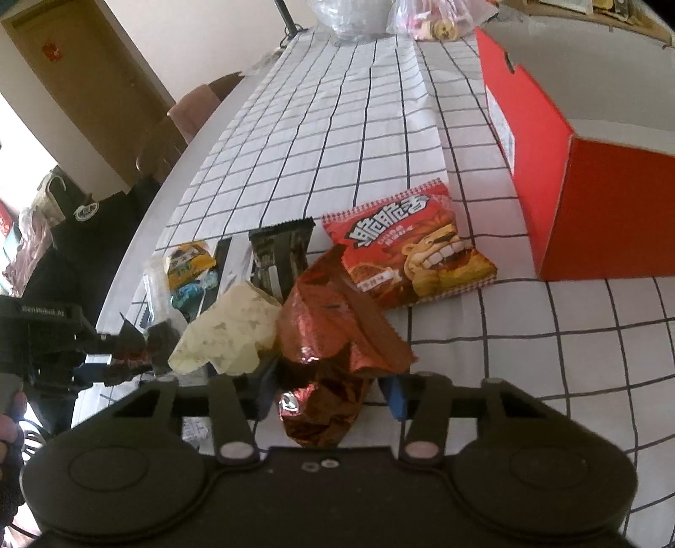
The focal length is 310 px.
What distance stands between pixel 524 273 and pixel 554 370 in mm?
66

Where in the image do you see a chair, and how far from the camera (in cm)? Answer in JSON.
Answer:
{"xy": [198, 110], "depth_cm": 73.1}

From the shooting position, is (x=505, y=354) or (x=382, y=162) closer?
(x=505, y=354)

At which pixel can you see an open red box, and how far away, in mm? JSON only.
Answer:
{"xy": [561, 169], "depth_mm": 102}

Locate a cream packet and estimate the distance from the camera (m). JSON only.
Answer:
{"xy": [229, 333], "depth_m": 0.169}

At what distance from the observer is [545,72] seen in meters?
0.194

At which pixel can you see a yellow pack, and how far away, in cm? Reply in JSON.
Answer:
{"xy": [189, 263], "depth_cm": 24.7}

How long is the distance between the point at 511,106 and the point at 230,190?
0.312m

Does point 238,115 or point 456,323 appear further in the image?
point 238,115

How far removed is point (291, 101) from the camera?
453 millimetres

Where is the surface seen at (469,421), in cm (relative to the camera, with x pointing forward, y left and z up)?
(13.8, -7.0, -6.8)

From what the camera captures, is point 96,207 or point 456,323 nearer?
point 456,323

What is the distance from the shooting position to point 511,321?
0.163 metres

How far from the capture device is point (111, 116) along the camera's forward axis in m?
1.589

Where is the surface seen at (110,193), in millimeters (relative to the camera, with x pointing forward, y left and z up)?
(1647, 1469, 621)

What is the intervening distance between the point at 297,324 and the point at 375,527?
0.093m

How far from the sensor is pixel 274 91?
20.58 inches

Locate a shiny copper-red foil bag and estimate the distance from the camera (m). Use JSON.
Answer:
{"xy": [333, 349], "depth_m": 0.111}

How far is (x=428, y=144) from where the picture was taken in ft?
0.890

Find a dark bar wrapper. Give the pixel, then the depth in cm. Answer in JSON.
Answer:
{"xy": [281, 253], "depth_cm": 21.7}

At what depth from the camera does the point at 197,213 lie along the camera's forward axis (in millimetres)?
356

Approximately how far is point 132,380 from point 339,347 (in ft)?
0.804

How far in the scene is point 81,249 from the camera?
57.2cm
